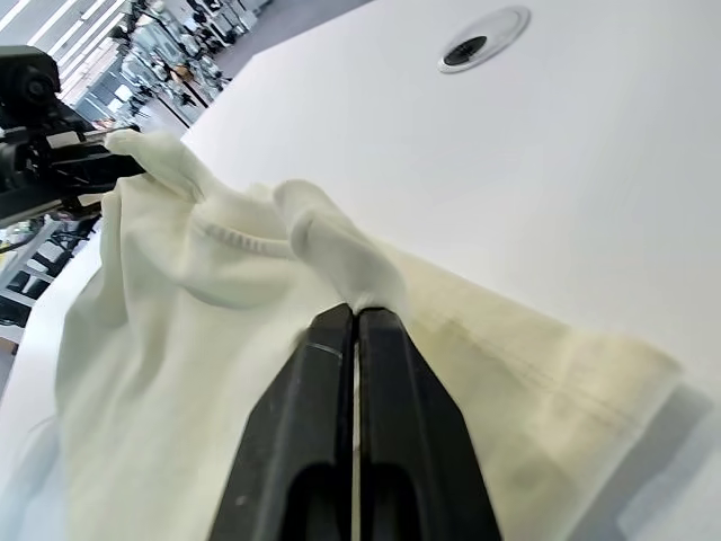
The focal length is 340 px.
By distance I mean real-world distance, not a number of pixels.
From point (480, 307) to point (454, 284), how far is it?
17 mm

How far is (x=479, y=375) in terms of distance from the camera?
109 millimetres

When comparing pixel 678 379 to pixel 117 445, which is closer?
pixel 678 379

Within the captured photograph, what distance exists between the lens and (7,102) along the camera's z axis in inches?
7.56

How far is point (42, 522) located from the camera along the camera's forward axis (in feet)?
0.716

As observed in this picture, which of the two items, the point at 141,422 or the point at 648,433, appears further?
the point at 141,422

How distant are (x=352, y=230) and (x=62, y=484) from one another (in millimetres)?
282

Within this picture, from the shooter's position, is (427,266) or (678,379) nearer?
(678,379)

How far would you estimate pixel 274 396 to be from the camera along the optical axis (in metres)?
0.063

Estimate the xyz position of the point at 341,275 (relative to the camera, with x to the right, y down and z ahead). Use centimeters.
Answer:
(-0.5, -0.4, 9.8)

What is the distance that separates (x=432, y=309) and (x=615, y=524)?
79 millimetres

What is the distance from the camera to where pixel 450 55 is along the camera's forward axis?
24.2 centimetres

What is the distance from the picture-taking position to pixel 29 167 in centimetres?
19.5

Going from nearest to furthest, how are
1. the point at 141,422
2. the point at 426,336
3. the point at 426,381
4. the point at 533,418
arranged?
1. the point at 426,381
2. the point at 533,418
3. the point at 426,336
4. the point at 141,422

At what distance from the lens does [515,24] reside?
0.710ft

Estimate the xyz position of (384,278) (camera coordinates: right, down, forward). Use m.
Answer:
(0.007, -0.003, 0.100)

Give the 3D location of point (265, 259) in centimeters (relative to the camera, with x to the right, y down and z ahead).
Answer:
(-4.8, -1.5, 17.2)

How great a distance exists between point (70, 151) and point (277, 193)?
176 mm

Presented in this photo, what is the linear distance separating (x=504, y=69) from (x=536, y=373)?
0.184 metres

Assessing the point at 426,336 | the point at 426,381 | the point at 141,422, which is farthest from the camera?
the point at 141,422

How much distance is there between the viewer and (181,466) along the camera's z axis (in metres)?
0.163

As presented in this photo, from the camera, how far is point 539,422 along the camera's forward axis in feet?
0.306

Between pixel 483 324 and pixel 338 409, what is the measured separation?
75mm
